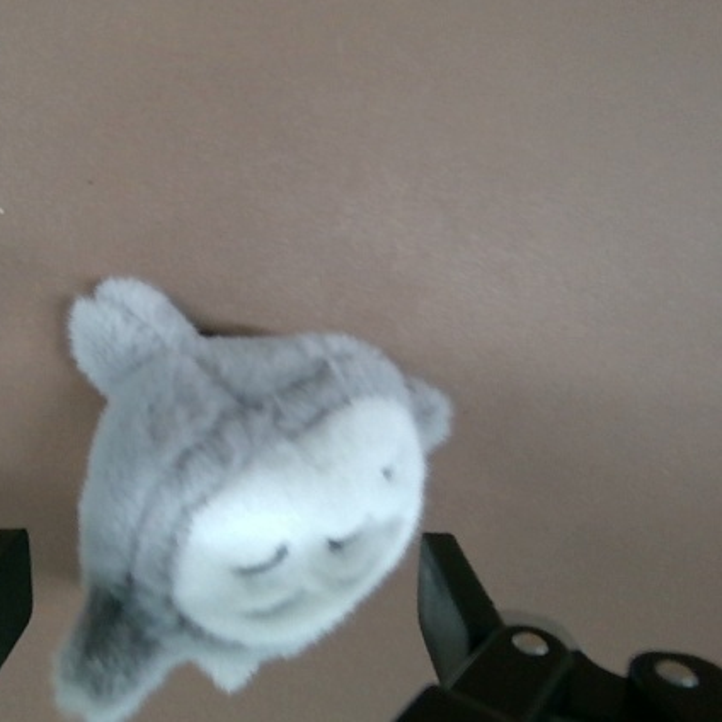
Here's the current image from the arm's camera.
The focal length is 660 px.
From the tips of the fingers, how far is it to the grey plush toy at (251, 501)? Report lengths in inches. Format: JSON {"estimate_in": 1.3}
